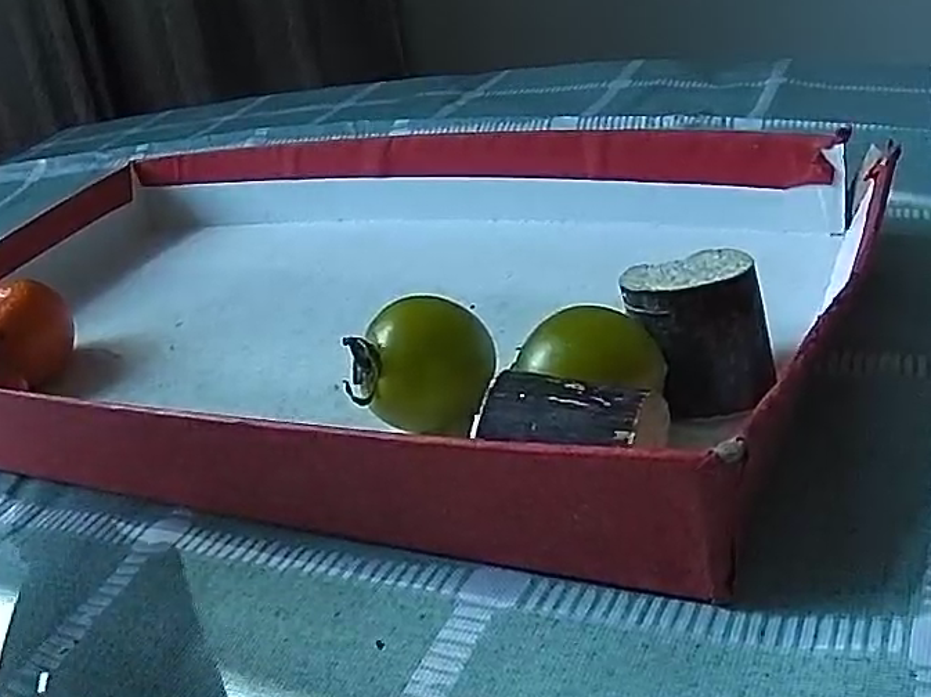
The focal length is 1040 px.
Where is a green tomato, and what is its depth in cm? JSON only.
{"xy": [588, 343], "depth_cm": 22.9}
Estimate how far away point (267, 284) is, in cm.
36.8
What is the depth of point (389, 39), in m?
1.324
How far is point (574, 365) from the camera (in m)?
0.227
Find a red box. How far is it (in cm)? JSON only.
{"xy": [235, 256], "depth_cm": 39.8}
